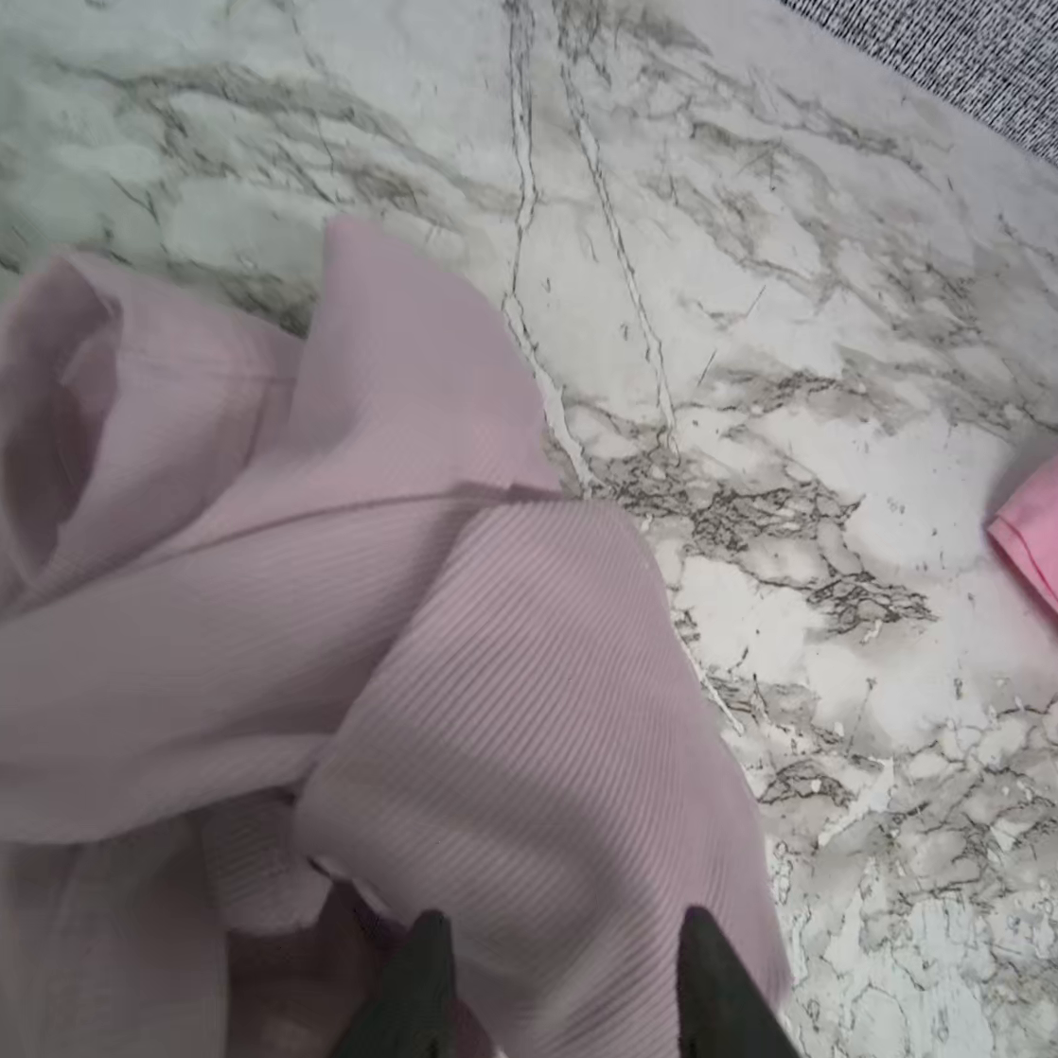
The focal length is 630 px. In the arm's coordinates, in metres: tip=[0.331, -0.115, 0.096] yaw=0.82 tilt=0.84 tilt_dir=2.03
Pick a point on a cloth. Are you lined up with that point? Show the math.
Cloth: at (266, 608)
Where the gripper would land, going straight down: (529, 936)
Gap right in the picture ≈ -0.045 m
Gap up in the picture ≈ 0.047 m
Picture right, in the arm's axes = (cos(yaw), sin(yaw)) = (cos(0.82), sin(0.82)) = (0.682, 0.731)
Picture up, in the arm's axes = (-sin(yaw), cos(yaw)) = (-0.731, 0.682)
Move = gap right × picture right + gap up × picture up = -0.045 × (0.682, 0.731) + 0.047 × (-0.731, 0.682) = (-0.065, -0.001) m
Goal = tip + move = (0.331, -0.115) + (-0.065, -0.001) = (0.266, -0.116) m
Length of the move = √((-0.065)² + (-0.001)²) = 0.065 m
Lined up (within 0.02 m)? 0.065 ≥ 0.02, so no
